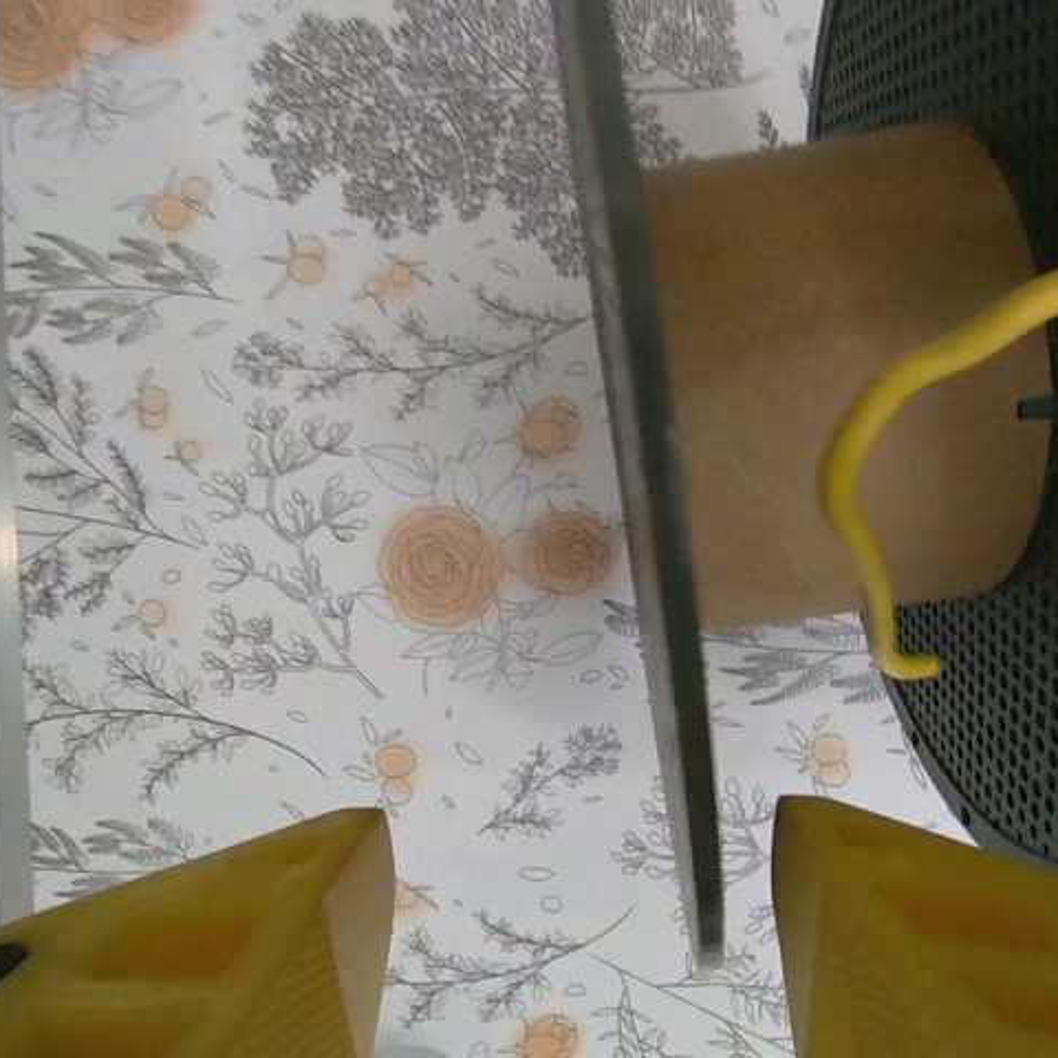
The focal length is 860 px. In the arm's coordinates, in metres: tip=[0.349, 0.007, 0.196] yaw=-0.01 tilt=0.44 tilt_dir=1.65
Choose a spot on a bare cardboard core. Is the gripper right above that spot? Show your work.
Bare cardboard core: pixel (818, 258)
Where the gripper would land: (596, 628)
Offset right in the image: about 0.037 m
Offset up in the image: about 0.073 m
Image right, in the arm's axes = (cos(yaw), sin(yaw)) = (cos(-0.01), sin(-0.01)) = (1.000, -0.010)
Image up, in the arm's axes = (-sin(yaw), cos(yaw)) = (0.010, 1.000)
Move = offset right * image right + offset up * image up = 0.037 * (1.000, -0.010) + 0.073 * (0.010, 1.000) = (0.038, 0.073) m
New position = tip + move = (0.349, 0.007) + (0.038, 0.073) = (0.387, 0.080) m
Length of the move = sqrt(0.038^2 + 0.073^2) = 0.082 m
Lined up (within 0.02 m)? 0.082 >= 0.02, so no
